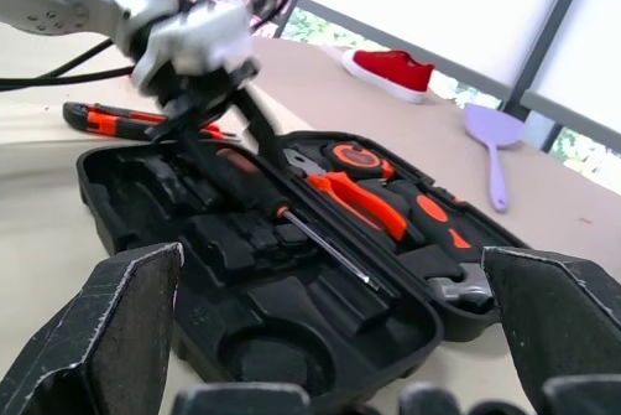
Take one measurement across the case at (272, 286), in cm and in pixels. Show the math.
Real size ≈ 23.1 cm
Edges: (80, 181), (418, 366)
Size in pixels = √((418 - 80)² + (366 - 181)²) = 385 px
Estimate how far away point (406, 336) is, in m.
0.279
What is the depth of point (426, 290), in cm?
30.6
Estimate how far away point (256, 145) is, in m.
0.378
